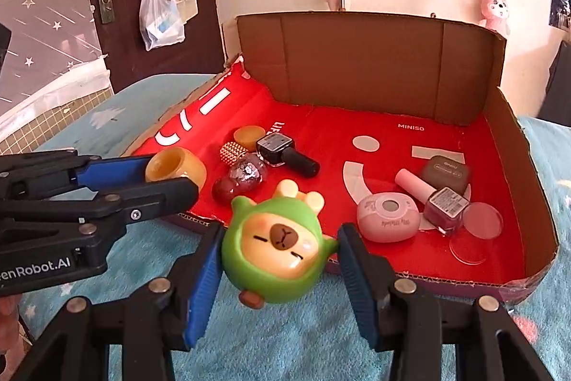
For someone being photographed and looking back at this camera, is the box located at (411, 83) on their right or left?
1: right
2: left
2
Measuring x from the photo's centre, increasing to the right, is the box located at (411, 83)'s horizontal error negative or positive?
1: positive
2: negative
1
